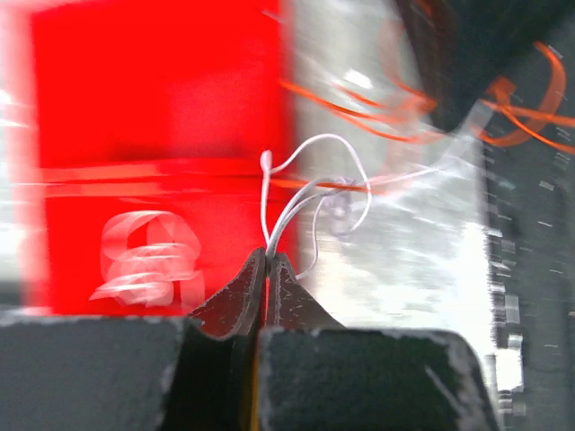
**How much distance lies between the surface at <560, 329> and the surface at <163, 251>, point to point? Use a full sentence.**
The estimated distance from the surface at <163, 251> to the surface at <560, 329> is 11.8 inches.

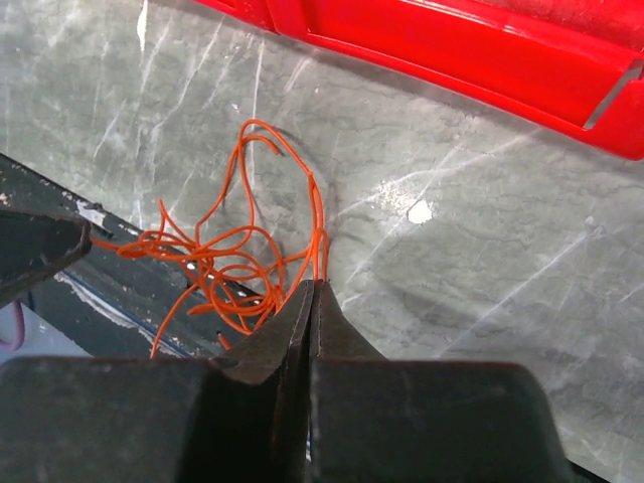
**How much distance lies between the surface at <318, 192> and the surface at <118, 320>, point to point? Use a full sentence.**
The estimated distance from the surface at <118, 320> to the surface at <318, 192> is 7.3 inches.

